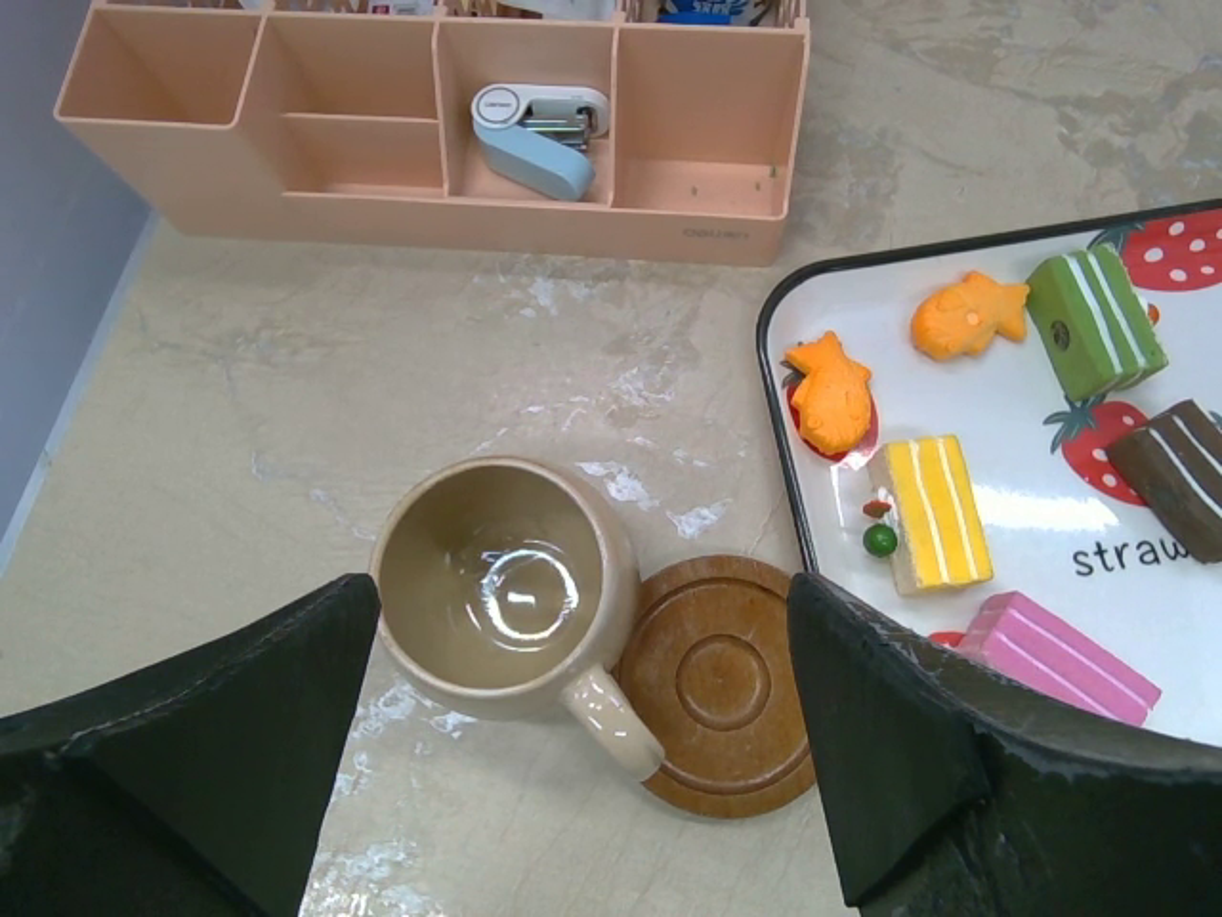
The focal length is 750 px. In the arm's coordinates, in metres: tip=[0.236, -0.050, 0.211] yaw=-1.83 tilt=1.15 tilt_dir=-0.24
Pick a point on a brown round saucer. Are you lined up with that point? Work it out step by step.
Brown round saucer: pixel (707, 677)
Where the gripper would land if it went straight down: (611, 640)
Offset right in the image ~ 0.039 m
Offset up in the image ~ -0.009 m
Image right, in the arm's axes = (cos(yaw), sin(yaw)) = (cos(-1.83), sin(-1.83)) = (-0.256, -0.967)
Image up, in the arm's axes = (-sin(yaw), cos(yaw)) = (0.967, -0.256)
Move = offset right * image right + offset up * image up = 0.039 * (-0.256, -0.967) + (-0.009) * (0.967, -0.256) = (-0.019, -0.035) m
Target = tip + move = (0.236, -0.050) + (-0.019, -0.035) = (0.217, -0.085) m
Distance to move = sqrt((-0.019)**2 + (-0.035)**2) = 0.040 m
Lined up (within 0.02 m)? 0.040 >= 0.02, so no
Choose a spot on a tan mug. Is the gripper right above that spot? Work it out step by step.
Tan mug: pixel (506, 577)
Where the gripper would land if it went straight down: (611, 640)
Offset right in the image ~ -0.050 m
Offset up in the image ~ 0.033 m
Image right, in the arm's axes = (cos(yaw), sin(yaw)) = (cos(-1.83), sin(-1.83)) = (-0.256, -0.967)
Image up, in the arm's axes = (-sin(yaw), cos(yaw)) = (0.967, -0.256)
Move = offset right * image right + offset up * image up = -0.050 * (-0.256, -0.967) + 0.033 * (0.967, -0.256) = (0.045, 0.040) m
Target = tip + move = (0.236, -0.050) + (0.045, 0.040) = (0.281, -0.010) m
Distance to move = sqrt(0.045**2 + 0.040**2) = 0.060 m
Lined up (within 0.02 m)? 0.060 >= 0.02, so no
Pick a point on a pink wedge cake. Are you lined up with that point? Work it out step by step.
Pink wedge cake: pixel (1016, 639)
Where the gripper would land if it went straight down: (611, 640)
Offset right in the image ~ 0.162 m
Offset up in the image ~ 0.003 m
Image right, in the arm's axes = (cos(yaw), sin(yaw)) = (cos(-1.83), sin(-1.83)) = (-0.256, -0.967)
Image up, in the arm's axes = (-sin(yaw), cos(yaw)) = (0.967, -0.256)
Move = offset right * image right + offset up * image up = 0.162 * (-0.256, -0.967) + 0.003 * (0.967, -0.256) = (-0.039, -0.157) m
Target = tip + move = (0.236, -0.050) + (-0.039, -0.157) = (0.197, -0.207) m
Distance to move = sqrt((-0.039)**2 + (-0.157)**2) = 0.162 m
Lined up (within 0.02 m)? 0.162 >= 0.02, so no
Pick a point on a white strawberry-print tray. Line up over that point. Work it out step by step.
White strawberry-print tray: pixel (1075, 539)
Where the gripper would land if it went straight down: (611, 640)
Offset right in the image ~ 0.208 m
Offset up in the image ~ 0.049 m
Image right, in the arm's axes = (cos(yaw), sin(yaw)) = (cos(-1.83), sin(-1.83)) = (-0.256, -0.967)
Image up, in the arm's axes = (-sin(yaw), cos(yaw)) = (0.967, -0.256)
Move = offset right * image right + offset up * image up = 0.208 * (-0.256, -0.967) + 0.049 * (0.967, -0.256) = (-0.006, -0.214) m
Target = tip + move = (0.236, -0.050) + (-0.006, -0.214) = (0.230, -0.264) m
Distance to move = sqrt((-0.006)**2 + (-0.214)**2) = 0.214 m
Lined up to begin with (within 0.02 m)? 0.214 >= 0.02, so no
